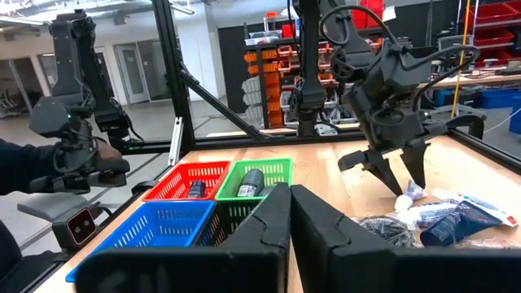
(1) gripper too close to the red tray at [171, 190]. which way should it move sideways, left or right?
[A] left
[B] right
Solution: B
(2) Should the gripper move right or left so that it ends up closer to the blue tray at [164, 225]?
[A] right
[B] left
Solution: B
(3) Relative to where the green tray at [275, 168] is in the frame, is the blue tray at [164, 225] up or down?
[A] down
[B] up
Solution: A
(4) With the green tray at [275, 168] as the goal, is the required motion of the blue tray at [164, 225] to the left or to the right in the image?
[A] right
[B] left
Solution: A
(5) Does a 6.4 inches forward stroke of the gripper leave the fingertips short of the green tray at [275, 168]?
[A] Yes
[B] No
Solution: A
